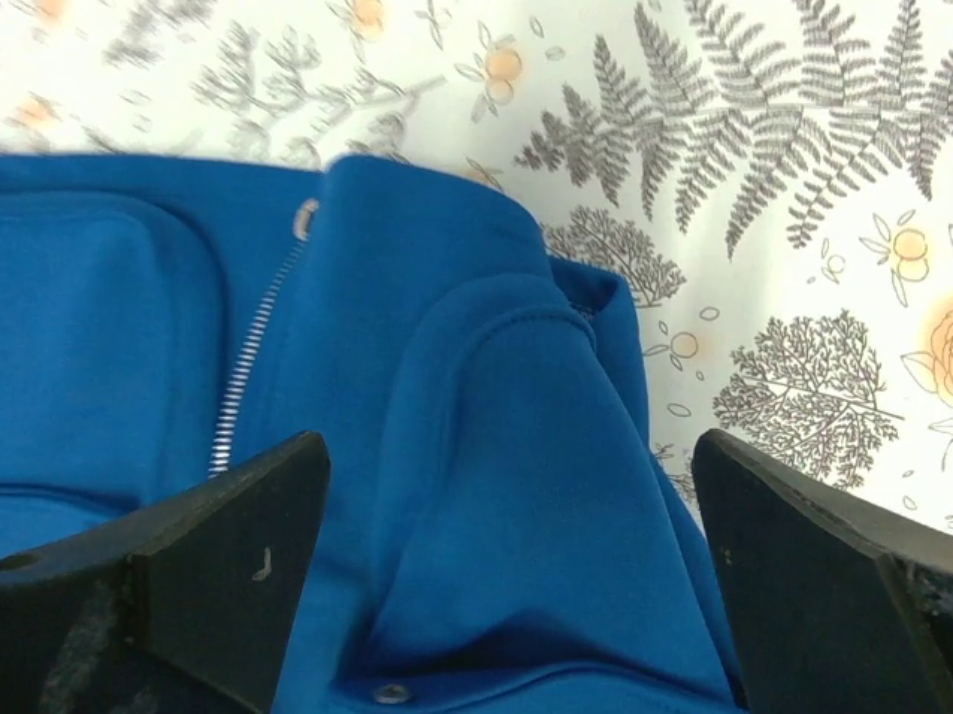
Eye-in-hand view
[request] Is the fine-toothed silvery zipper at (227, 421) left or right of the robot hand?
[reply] left
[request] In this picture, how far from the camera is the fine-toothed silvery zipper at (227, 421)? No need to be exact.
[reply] 234 mm
